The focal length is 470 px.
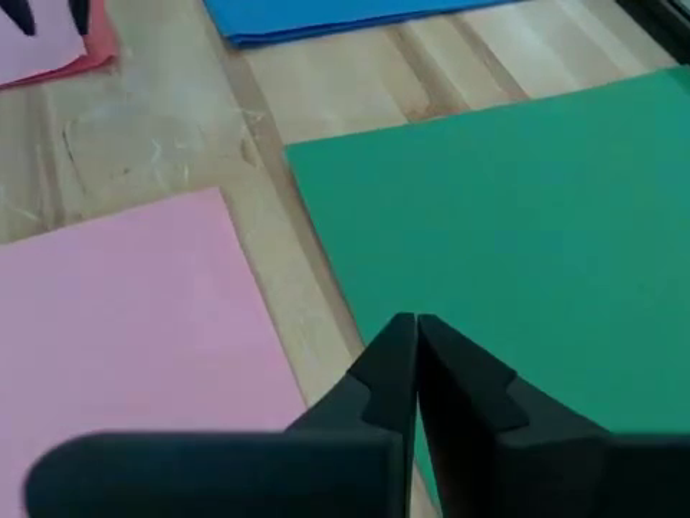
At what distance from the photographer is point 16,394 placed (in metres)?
0.185

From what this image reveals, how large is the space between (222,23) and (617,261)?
0.886 feet

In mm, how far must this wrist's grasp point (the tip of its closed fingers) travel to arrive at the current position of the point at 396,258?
121

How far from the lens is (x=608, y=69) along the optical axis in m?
0.317

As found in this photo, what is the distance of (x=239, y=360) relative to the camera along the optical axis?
0.197 m

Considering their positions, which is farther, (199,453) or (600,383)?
(600,383)

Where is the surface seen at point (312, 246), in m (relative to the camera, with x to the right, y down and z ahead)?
(-0.015, -0.006, 0.227)

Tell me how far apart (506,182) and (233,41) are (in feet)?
0.595

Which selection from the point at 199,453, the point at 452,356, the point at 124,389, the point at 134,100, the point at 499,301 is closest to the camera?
the point at 199,453

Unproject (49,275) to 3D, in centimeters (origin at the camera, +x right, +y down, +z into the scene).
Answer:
(-12.5, 0.7, 20.9)

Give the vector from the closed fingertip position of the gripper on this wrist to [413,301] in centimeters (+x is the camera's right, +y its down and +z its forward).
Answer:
(1.3, 0.1, 10.9)

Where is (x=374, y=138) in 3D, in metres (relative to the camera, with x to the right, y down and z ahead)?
(0.017, -0.067, 0.263)

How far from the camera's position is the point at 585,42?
33.0cm

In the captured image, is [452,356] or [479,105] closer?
[452,356]

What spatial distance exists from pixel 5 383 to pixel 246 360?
0.089 meters

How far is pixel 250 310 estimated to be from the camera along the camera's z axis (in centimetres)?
20.8

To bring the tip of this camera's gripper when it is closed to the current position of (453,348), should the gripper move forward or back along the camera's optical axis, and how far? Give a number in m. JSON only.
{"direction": "back", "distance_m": 0.024}

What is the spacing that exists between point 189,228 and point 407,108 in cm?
14.4

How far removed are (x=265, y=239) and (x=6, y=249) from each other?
0.109 m

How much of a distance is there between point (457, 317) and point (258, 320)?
0.090 meters

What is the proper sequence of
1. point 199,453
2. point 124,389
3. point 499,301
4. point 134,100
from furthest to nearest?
1. point 134,100
2. point 499,301
3. point 124,389
4. point 199,453

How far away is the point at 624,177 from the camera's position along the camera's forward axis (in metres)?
0.267

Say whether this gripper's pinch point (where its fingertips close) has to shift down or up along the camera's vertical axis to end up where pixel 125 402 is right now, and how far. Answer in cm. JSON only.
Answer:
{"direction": "down", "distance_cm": 3.6}

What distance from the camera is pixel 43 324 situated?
198 mm

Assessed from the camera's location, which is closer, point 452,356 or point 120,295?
point 452,356

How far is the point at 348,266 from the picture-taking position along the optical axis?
22.2 cm

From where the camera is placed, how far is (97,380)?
0.189 m
